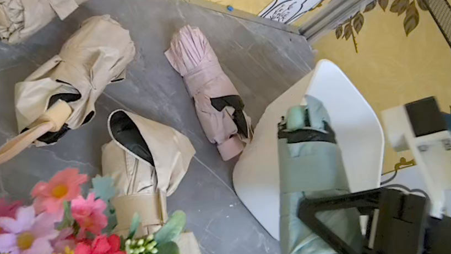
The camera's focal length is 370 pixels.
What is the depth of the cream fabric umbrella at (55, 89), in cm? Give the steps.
Actual size ≈ 7.1 cm
Opposite edges: (37, 69), (85, 121)
Size in the image = sqrt((85 - 37)^2 + (121 - 69)^2) = 71 px
Distance = focal length * actual size / size in the image = 370 * 7.1 / 71 = 37.0 cm
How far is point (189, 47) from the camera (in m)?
0.538
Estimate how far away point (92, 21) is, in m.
0.449
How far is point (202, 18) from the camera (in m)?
0.680
